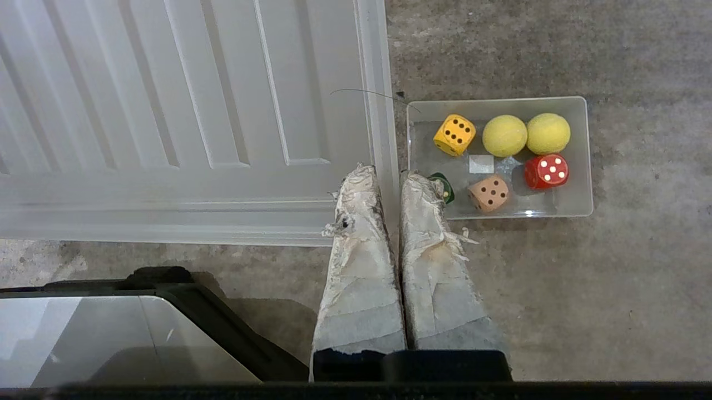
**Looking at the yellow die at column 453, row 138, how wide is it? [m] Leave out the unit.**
0.052

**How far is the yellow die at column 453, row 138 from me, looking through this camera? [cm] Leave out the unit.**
57.2

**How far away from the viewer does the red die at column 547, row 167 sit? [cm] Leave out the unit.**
55.6

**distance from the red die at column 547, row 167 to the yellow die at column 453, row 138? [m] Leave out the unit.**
0.152

